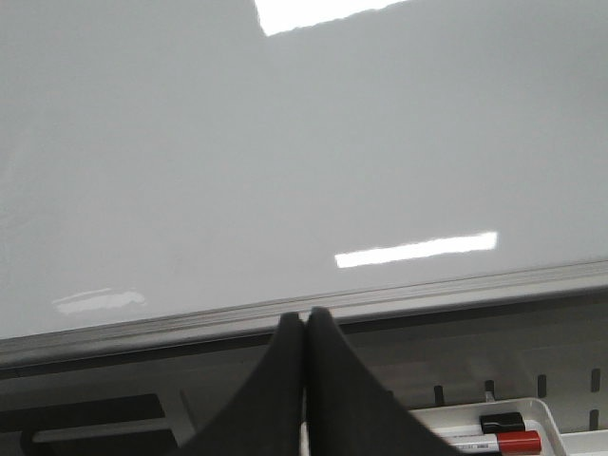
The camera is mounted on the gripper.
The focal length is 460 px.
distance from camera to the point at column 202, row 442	0.06 meters
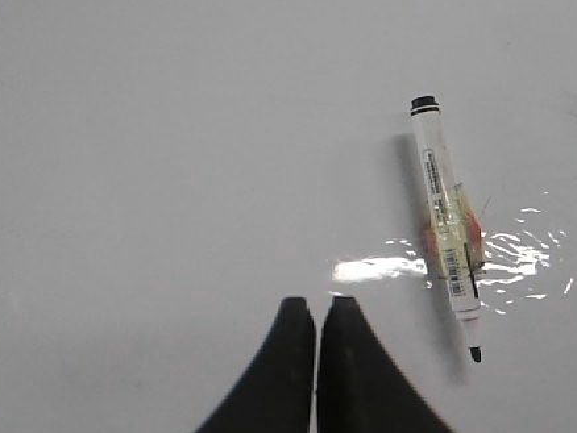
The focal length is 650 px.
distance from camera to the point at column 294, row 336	0.10 meters
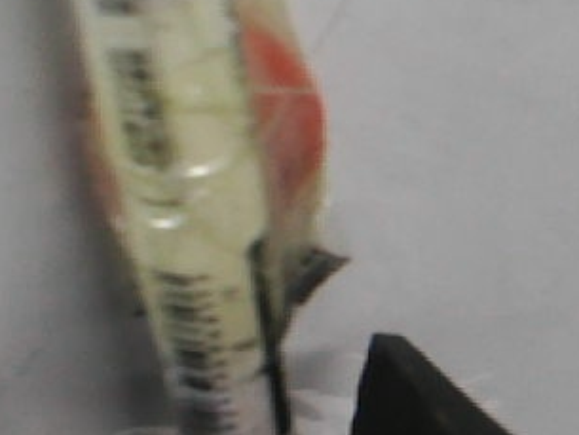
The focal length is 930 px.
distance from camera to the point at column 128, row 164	0.09 meters
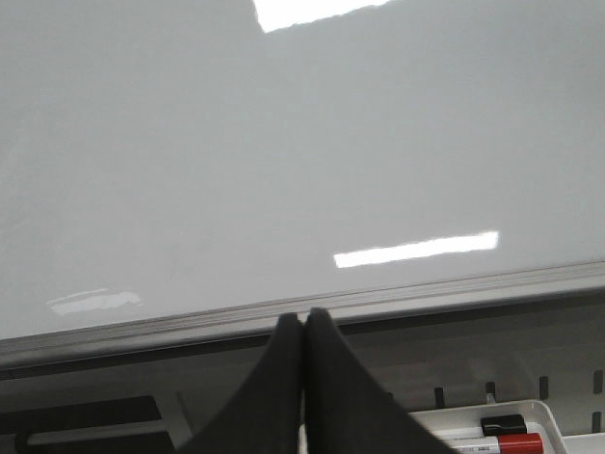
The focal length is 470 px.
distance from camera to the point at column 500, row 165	0.30 meters
